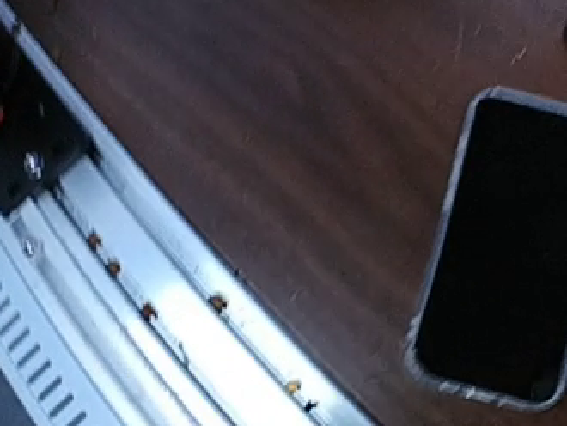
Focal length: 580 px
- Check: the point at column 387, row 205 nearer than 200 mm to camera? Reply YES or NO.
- NO
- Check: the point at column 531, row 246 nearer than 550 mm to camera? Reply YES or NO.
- YES
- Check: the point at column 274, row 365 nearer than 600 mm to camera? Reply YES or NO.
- YES
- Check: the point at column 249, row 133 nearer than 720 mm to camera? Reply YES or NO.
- YES
